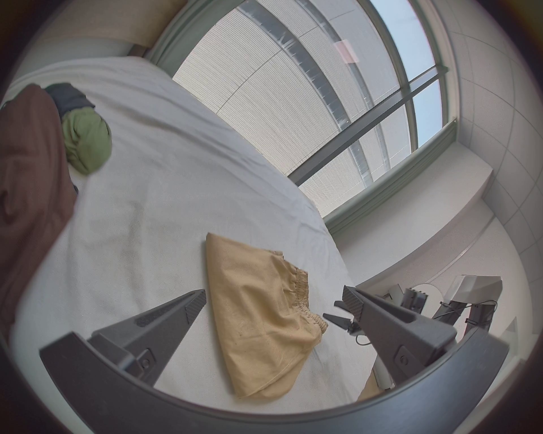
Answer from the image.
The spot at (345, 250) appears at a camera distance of 186.5 cm.
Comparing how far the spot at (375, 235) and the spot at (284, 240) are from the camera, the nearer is the spot at (284, 240).
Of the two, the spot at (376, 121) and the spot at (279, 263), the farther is the spot at (376, 121).
